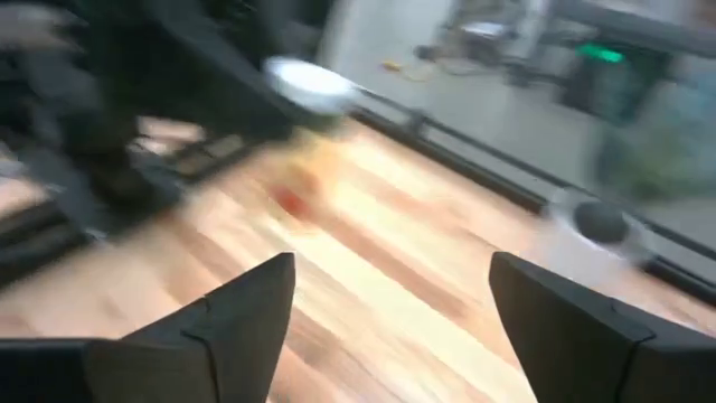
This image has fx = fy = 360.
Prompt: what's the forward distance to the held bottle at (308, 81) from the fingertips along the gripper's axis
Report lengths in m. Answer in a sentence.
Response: Measured along the approach axis, the fingertips are short of the held bottle at (308, 81) by 0.049 m.

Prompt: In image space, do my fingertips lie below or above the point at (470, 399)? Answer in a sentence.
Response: The fingertips appear above the point at (470, 399) in the photo.

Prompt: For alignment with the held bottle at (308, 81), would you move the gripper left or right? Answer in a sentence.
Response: With respect to the fingers, the held bottle at (308, 81) is located on the left.

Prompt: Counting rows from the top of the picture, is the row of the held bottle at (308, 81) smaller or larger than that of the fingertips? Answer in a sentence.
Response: The row number is smaller for the held bottle at (308, 81).

